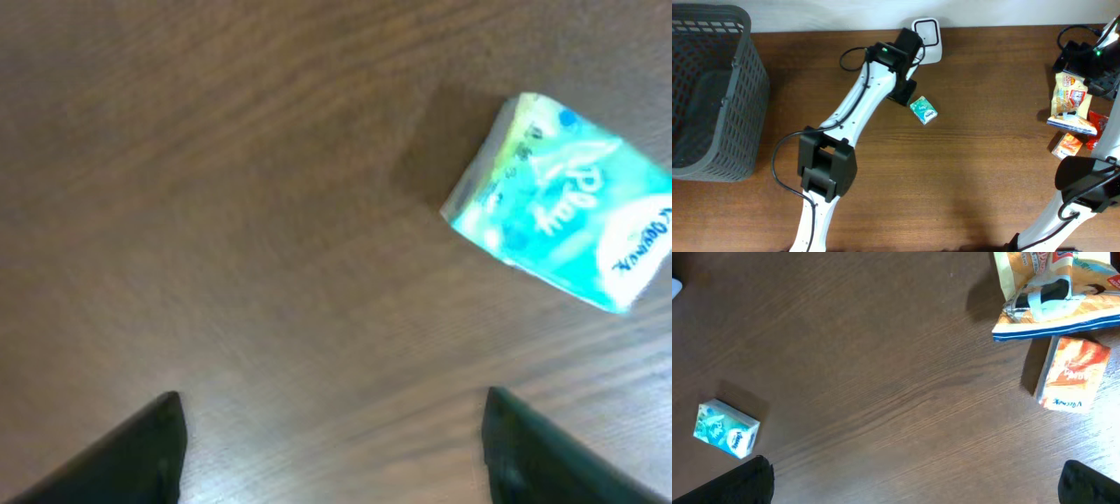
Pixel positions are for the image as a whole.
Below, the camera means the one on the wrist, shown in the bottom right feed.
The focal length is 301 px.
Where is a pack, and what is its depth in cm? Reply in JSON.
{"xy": [726, 428], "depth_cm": 38.6}
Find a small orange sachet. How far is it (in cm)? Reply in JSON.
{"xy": [1073, 372], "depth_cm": 30.3}
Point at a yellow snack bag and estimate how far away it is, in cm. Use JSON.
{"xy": [1065, 263], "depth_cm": 25.6}
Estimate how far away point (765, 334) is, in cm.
37.8
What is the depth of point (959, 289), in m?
0.329
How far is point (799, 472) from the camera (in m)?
0.415
